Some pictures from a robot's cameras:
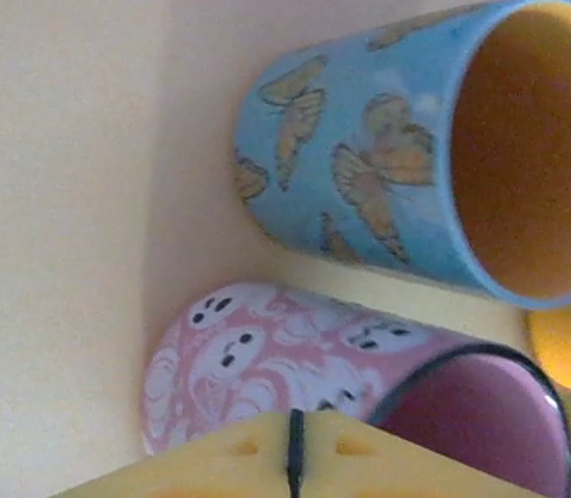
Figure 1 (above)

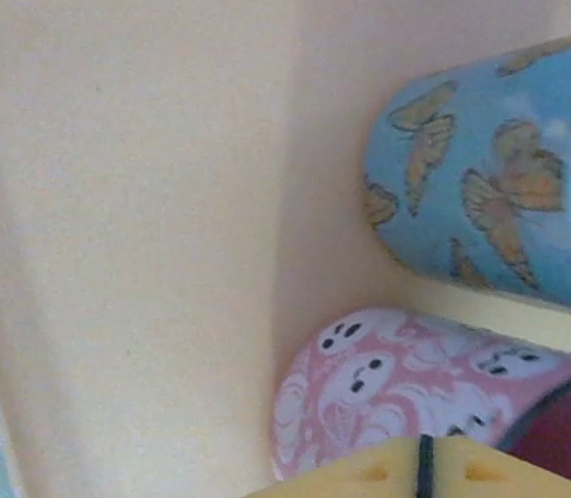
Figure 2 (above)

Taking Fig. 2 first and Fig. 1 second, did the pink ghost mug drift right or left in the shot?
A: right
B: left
B

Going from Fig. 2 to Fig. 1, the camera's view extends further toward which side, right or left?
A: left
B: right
B

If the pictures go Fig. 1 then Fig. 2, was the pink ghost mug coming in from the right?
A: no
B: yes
A

